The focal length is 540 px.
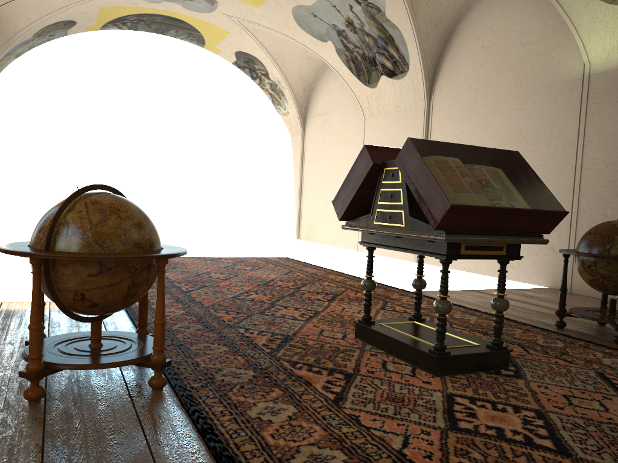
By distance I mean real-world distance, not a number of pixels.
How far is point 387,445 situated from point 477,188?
7.11 feet

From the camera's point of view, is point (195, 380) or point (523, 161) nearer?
point (195, 380)

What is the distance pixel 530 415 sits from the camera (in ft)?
11.9

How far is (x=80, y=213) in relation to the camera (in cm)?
359

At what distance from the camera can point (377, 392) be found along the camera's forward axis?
393 centimetres

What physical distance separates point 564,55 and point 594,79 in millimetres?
991

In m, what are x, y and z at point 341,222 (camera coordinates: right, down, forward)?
(1.11, -0.67, 18.31)

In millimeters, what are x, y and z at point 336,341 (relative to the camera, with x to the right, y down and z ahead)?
(274, 992, 5340)

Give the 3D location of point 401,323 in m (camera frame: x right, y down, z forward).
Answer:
(0.96, 0.84, 5.54)

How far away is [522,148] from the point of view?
11.2 m

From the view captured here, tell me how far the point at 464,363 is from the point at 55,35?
61.4ft

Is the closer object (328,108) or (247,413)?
(247,413)

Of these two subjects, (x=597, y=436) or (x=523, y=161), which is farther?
(x=523, y=161)

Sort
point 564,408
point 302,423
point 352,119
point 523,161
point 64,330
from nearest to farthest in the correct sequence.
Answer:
point 302,423, point 564,408, point 523,161, point 64,330, point 352,119

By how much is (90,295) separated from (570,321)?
20.2 ft

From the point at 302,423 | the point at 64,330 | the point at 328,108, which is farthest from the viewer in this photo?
the point at 328,108

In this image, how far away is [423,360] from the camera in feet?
14.8

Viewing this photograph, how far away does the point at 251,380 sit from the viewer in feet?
13.2

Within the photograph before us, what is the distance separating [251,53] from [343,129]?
15.0ft

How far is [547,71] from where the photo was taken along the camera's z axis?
422 inches

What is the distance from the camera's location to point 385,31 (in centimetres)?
1378

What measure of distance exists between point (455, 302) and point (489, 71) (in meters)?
6.51

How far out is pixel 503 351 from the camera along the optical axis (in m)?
4.63
